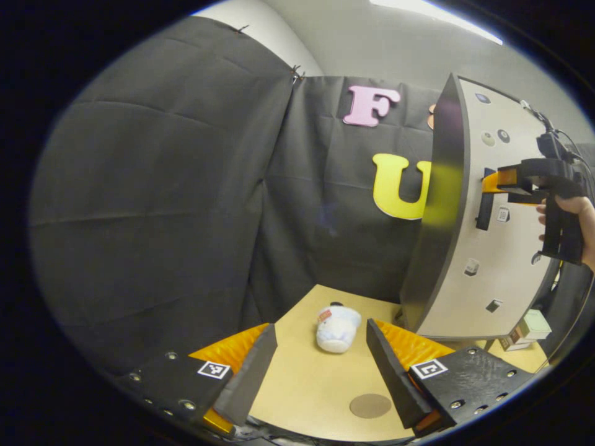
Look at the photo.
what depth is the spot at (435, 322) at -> Close to 350 millimetres.
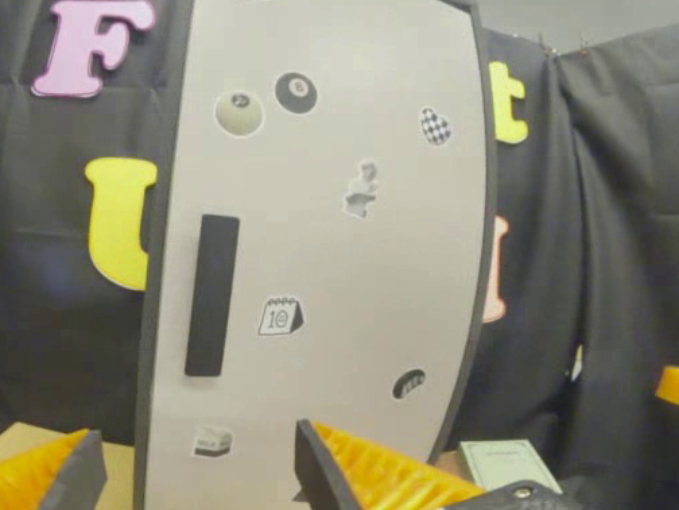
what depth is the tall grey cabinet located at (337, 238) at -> Close to 479 millimetres.
